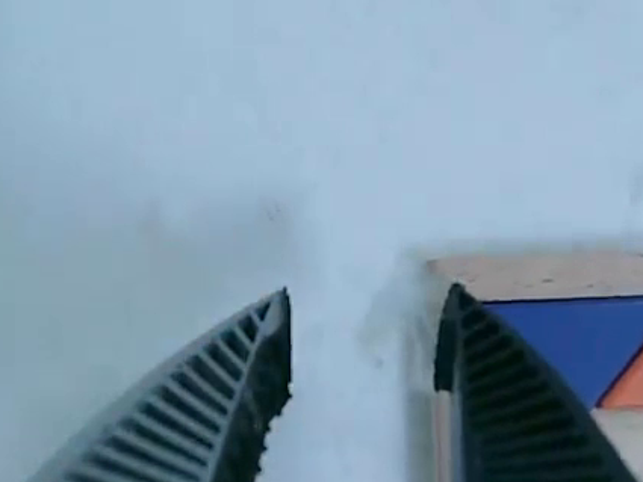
Between the spot at (x=70, y=470) and the spot at (x=425, y=67), what's the distance?
[a] 17.7 centimetres [b] 12.5 centimetres
[b]
closer one? the spot at (x=70, y=470) / the spot at (x=8, y=324)
[a] the spot at (x=8, y=324) [b] the spot at (x=70, y=470)
[b]
Is the spot at (x=15, y=150) nearer than 30 centimetres to the camera or not?
[a] No [b] Yes
[b]
